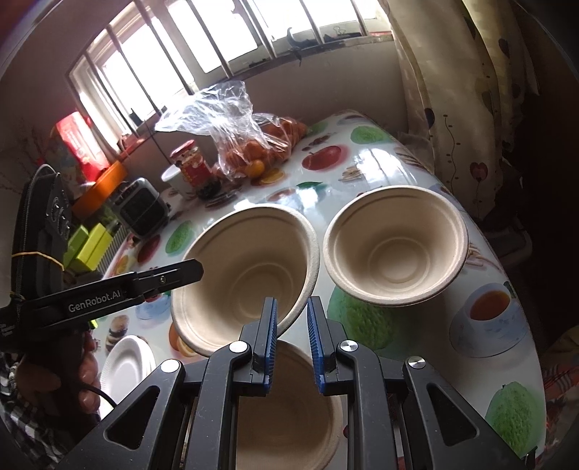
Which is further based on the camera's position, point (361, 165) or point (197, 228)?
point (197, 228)

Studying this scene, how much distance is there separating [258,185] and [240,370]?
39.8 cm

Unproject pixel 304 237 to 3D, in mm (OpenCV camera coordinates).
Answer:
(11, -6, 162)

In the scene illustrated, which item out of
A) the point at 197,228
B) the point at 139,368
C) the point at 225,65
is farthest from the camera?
the point at 225,65

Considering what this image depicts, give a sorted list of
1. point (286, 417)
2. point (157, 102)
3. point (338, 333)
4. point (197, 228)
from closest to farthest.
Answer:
point (338, 333), point (286, 417), point (197, 228), point (157, 102)

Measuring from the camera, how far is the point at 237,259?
212mm

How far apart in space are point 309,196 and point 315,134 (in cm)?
25.4

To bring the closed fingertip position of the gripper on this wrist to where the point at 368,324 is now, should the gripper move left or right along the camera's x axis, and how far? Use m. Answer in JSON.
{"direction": "right", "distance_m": 0.071}

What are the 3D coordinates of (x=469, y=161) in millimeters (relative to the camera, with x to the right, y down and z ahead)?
(364, -170, 316)

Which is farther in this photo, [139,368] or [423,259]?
[139,368]

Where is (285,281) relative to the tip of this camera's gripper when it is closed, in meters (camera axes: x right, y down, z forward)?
(-0.004, -0.005, 0.065)

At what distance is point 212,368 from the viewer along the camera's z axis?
0.07 m

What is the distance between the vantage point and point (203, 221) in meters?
0.42

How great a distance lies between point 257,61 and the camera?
49.5cm

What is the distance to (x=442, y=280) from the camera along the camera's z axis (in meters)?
0.13

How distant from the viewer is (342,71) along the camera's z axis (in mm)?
472

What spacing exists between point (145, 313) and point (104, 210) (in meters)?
0.58

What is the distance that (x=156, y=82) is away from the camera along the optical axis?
0.49 m

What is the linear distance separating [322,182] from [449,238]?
0.762 ft

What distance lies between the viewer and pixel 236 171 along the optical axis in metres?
0.45

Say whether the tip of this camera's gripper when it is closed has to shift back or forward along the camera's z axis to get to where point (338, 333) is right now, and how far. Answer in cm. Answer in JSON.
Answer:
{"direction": "back", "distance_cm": 4.1}

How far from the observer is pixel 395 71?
441 mm

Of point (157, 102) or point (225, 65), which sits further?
point (157, 102)

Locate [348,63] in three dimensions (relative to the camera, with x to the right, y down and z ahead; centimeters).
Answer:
(16.6, -51.0, 45.3)

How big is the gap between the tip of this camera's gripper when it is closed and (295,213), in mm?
75

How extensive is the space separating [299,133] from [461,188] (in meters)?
0.39

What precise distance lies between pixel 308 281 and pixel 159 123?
1.794ft
